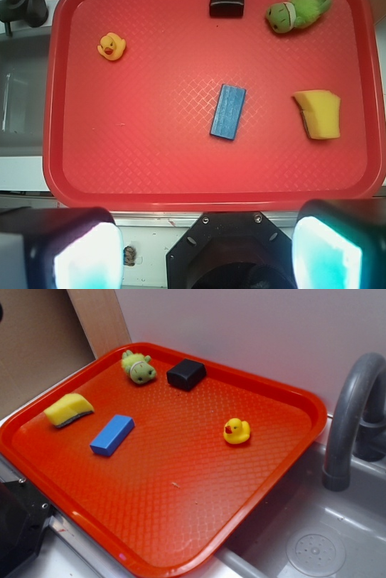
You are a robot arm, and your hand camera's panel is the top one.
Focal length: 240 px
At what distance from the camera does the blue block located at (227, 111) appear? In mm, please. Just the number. 278
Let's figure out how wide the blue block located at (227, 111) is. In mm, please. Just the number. 29
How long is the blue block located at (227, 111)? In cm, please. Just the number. 6
